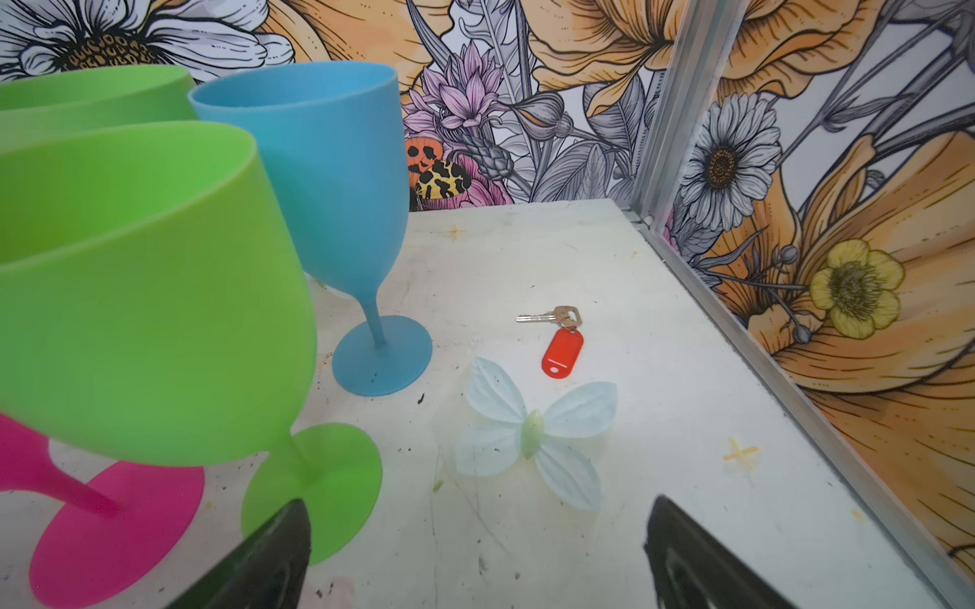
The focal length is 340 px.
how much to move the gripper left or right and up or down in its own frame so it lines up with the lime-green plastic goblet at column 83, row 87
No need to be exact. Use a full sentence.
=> It's 204 mm to the left and 109 mm up in the gripper's frame.
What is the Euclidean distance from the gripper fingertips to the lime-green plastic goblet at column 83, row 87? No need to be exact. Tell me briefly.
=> My estimate: 271 mm.
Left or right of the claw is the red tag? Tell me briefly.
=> From what I can see, right.
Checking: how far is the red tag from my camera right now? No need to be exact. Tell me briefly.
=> I'd say 263 mm.
